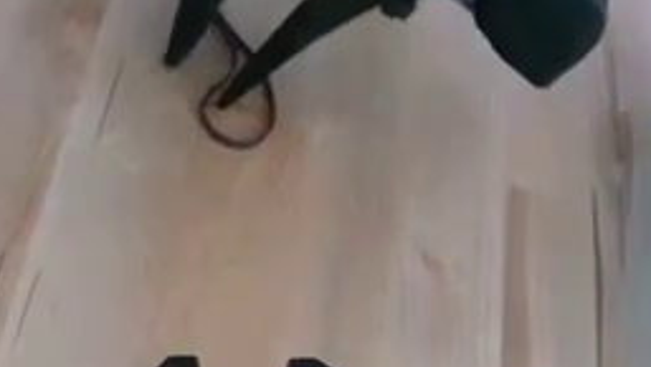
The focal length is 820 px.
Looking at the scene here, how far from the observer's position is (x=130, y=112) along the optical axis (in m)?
0.295

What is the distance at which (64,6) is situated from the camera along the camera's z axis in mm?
303

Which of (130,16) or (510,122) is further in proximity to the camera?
(510,122)

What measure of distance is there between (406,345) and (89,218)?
4.79 inches

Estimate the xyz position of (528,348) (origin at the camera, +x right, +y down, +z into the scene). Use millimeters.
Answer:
(76, 63, 327)

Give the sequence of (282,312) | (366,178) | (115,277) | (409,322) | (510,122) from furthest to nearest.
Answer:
(510,122)
(366,178)
(409,322)
(282,312)
(115,277)

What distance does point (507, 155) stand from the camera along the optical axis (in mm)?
369

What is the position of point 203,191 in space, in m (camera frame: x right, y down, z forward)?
(-0.044, 0.003, 0.293)

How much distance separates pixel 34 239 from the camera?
0.256m

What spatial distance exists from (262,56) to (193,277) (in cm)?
8.4

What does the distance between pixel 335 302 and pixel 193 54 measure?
109 mm

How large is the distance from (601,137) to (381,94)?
113 millimetres

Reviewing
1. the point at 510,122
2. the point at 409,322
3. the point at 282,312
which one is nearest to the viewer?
the point at 282,312

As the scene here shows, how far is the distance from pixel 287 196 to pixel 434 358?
79 millimetres

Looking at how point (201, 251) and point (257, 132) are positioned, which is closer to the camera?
point (201, 251)

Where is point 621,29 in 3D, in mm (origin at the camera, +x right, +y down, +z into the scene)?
(143, -75, 446)

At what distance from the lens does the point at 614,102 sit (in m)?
0.417

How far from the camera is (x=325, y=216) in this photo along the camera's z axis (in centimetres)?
31.3

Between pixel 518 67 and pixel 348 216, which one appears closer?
pixel 518 67

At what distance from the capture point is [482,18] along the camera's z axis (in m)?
0.273

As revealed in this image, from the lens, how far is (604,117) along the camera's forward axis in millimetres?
408

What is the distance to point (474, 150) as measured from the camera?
1.189 feet

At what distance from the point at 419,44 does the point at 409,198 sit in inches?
3.11
